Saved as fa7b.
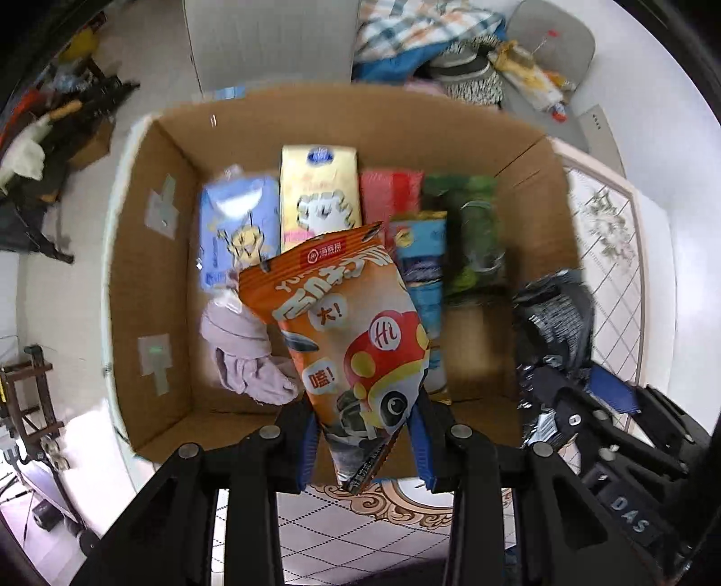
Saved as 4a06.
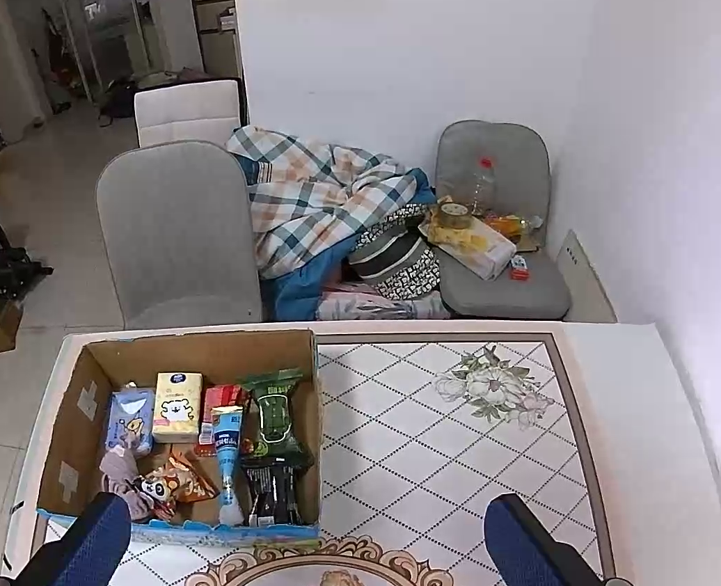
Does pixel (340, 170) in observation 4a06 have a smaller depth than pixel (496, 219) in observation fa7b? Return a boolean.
False
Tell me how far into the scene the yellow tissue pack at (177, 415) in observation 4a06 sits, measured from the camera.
49.5 cm.
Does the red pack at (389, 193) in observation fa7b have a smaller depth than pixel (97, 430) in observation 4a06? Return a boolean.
True
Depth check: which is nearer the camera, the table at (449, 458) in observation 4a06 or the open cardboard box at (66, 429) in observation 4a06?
The open cardboard box.
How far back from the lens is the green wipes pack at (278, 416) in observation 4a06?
49.4 cm.
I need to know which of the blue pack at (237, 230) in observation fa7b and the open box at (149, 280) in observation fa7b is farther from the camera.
The blue pack.
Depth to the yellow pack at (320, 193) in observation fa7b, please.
19.6 cm.
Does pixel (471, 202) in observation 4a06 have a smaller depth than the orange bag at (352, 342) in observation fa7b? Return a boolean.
False
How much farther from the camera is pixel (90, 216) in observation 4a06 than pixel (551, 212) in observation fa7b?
191.0 cm.
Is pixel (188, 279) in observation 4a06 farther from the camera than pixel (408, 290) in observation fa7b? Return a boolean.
True
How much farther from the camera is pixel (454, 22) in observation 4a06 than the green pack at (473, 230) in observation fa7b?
78.3 cm.
